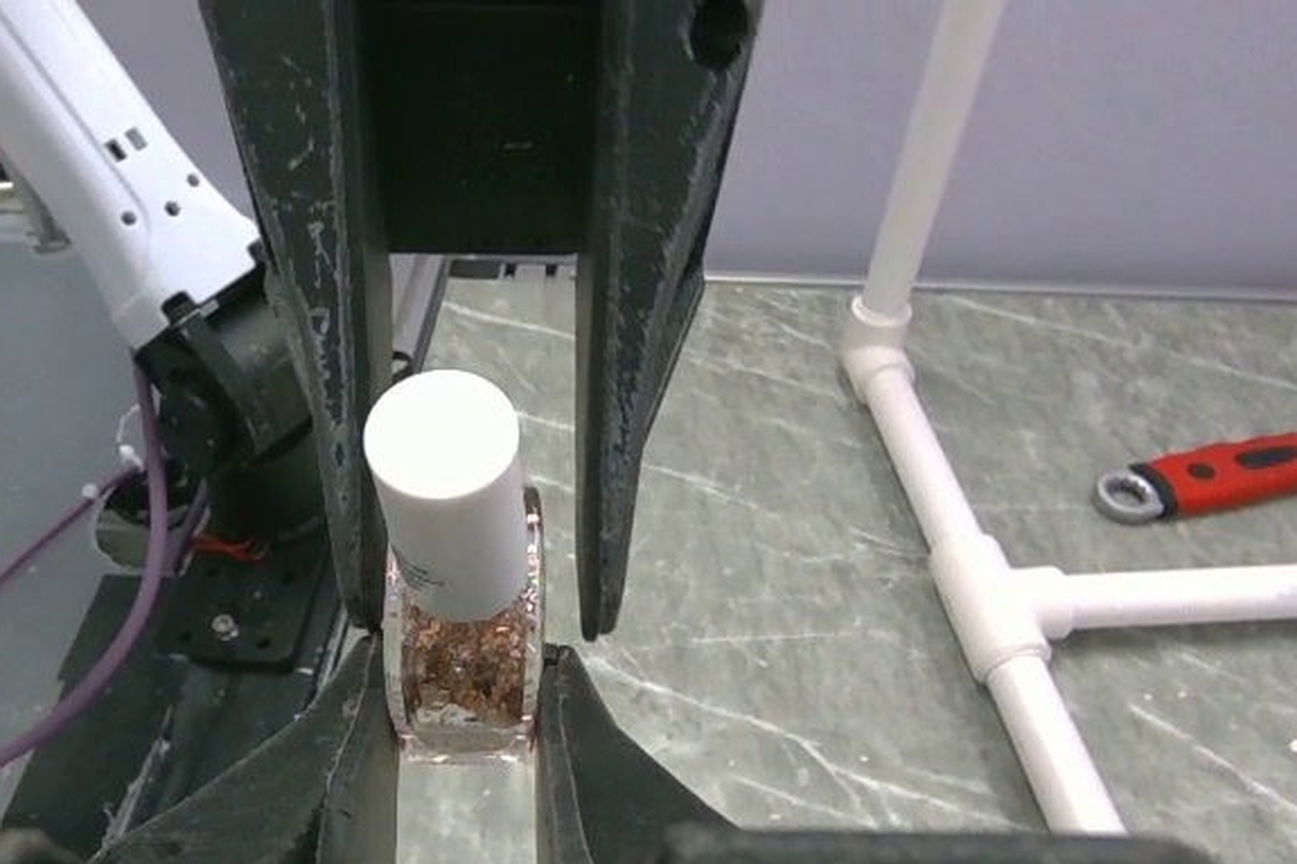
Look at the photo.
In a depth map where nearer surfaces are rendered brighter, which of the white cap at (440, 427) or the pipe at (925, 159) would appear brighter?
the white cap
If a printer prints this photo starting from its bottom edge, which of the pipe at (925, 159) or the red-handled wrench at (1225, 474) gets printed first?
the red-handled wrench
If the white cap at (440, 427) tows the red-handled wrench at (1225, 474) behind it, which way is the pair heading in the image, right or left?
left
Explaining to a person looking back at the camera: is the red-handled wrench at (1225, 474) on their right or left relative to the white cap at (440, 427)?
left
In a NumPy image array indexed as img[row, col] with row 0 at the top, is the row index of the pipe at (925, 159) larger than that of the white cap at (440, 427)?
no
